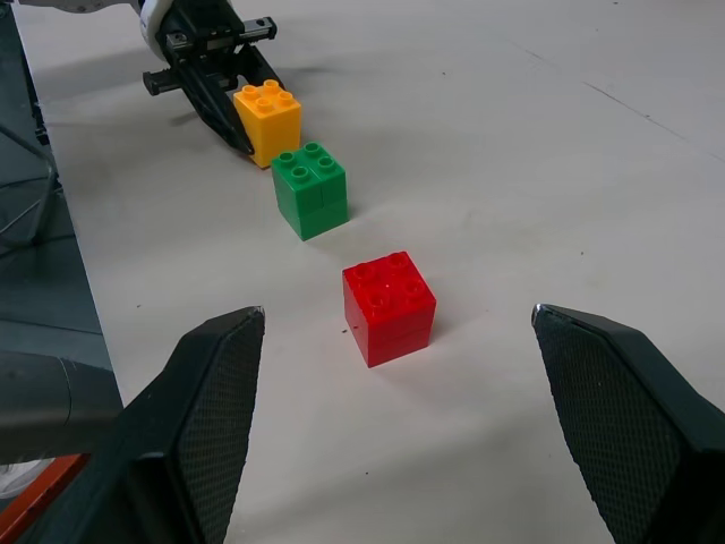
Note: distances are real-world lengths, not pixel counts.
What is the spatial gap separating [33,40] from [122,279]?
13.54 inches

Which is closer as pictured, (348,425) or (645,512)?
(645,512)

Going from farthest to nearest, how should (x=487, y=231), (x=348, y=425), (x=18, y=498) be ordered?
(x=18, y=498)
(x=487, y=231)
(x=348, y=425)

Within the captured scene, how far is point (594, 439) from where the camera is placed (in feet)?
0.254

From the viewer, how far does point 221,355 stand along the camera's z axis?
73 millimetres

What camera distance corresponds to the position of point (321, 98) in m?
0.346

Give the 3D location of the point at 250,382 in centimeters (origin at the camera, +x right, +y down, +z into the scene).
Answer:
(-2.2, 2.3, 9.2)

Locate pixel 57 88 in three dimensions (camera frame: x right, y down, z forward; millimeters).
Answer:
(-249, -151, 368)

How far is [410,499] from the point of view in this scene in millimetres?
164

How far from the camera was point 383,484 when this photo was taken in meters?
0.169

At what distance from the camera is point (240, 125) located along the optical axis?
28.2 centimetres

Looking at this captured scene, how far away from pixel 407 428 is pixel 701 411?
13.5cm

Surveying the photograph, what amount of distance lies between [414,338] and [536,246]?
98 millimetres

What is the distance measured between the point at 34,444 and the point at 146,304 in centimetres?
29.2

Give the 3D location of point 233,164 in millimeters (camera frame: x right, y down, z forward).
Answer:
(-82, -70, 298)

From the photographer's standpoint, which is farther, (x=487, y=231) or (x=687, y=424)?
(x=487, y=231)

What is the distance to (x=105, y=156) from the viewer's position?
309 mm

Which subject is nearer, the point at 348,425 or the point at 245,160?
the point at 348,425

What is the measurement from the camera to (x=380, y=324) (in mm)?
184

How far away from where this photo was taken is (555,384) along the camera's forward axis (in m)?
0.092

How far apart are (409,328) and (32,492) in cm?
77.2

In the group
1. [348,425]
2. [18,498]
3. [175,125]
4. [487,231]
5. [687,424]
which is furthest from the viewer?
[18,498]

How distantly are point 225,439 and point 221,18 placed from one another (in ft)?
0.986
